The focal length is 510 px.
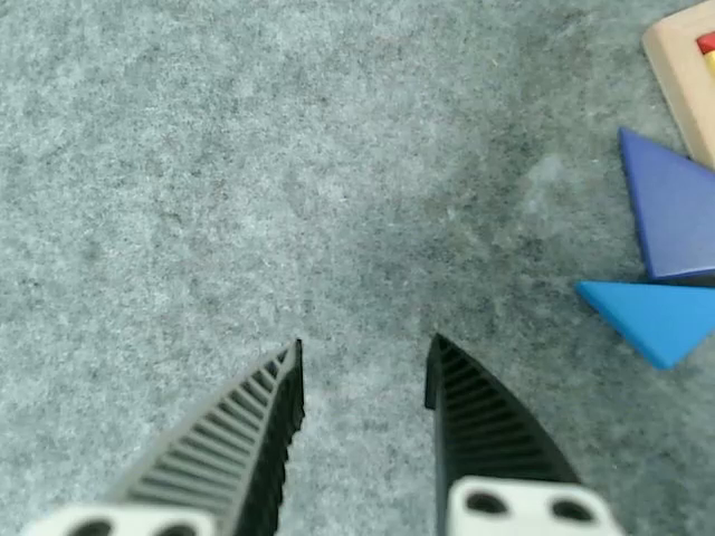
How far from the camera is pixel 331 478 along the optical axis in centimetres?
14.8

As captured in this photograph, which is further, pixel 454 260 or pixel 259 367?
pixel 454 260

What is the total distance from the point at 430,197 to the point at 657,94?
68 millimetres

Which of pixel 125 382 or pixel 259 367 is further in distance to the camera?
pixel 125 382

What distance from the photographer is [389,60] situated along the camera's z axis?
0.496ft

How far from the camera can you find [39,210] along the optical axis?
161 millimetres

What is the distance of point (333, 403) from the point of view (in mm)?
149

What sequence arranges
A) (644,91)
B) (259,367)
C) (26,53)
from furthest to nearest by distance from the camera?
(26,53) > (644,91) > (259,367)

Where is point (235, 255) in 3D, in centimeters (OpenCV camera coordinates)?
(-3.4, -0.2, 15.4)

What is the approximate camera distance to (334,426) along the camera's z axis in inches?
5.87

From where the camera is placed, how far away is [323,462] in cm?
14.9

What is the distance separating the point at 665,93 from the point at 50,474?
0.702ft

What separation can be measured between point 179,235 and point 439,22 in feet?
0.33

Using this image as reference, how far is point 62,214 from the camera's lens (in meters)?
0.16

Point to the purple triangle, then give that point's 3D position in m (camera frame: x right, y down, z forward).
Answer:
(675,212), at (0.087, -0.013, 0.135)

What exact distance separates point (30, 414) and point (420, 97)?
15.5cm

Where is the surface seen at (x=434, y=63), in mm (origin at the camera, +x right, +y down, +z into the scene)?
(26, -58, 150)

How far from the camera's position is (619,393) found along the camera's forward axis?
0.464 ft
